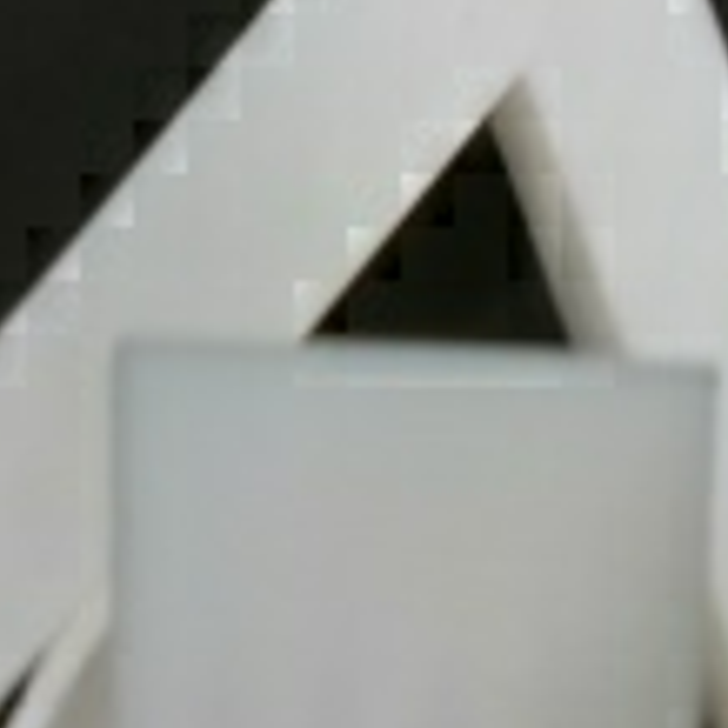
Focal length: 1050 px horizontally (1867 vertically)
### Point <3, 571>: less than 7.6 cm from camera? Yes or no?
no

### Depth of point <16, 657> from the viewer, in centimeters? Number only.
12.4

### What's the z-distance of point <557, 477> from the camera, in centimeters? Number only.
9.2

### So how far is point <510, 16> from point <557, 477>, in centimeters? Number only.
4.3

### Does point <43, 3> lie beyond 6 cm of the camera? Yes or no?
yes

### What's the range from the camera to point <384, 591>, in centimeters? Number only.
9.1

